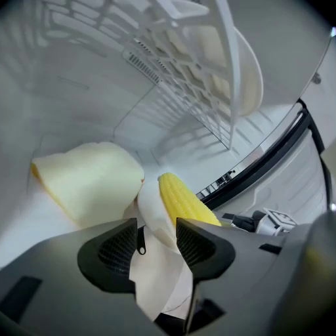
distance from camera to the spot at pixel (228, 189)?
22.1 cm
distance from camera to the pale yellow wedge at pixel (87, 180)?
8.6 cm
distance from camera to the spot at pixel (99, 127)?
16.8 cm
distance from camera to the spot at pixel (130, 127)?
21.7 cm
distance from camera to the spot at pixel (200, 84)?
8.4 cm
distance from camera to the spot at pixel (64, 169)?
7.0 cm
